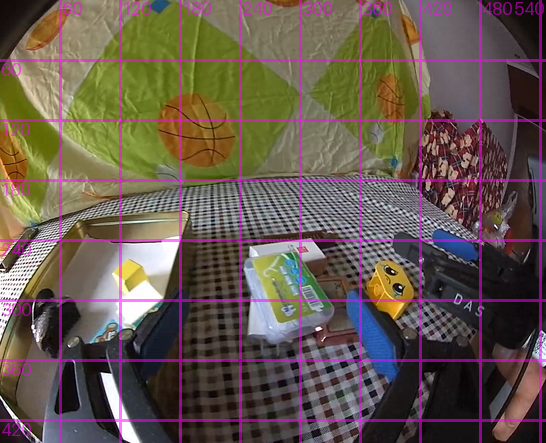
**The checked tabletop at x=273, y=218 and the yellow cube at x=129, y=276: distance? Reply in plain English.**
Roughly 0.234 metres.

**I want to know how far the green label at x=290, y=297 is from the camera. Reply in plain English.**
Depth: 0.147 metres.

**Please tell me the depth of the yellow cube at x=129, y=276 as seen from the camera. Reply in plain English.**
Maybe 0.164 metres.

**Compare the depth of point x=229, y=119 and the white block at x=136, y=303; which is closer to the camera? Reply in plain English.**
The white block at x=136, y=303 is closer to the camera.

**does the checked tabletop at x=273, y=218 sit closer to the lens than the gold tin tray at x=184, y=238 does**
No.

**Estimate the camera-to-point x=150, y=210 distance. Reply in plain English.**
Maybe 0.353 metres.

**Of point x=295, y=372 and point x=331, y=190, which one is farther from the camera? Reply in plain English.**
My answer is point x=331, y=190.

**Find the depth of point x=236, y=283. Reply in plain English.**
Estimated at 0.215 metres.

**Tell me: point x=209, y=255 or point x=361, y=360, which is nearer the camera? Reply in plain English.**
Point x=361, y=360 sits closer.

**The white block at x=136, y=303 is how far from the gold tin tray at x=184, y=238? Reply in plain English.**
Around 0.088 metres.

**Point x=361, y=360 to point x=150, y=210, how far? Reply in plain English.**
0.404 metres or so.

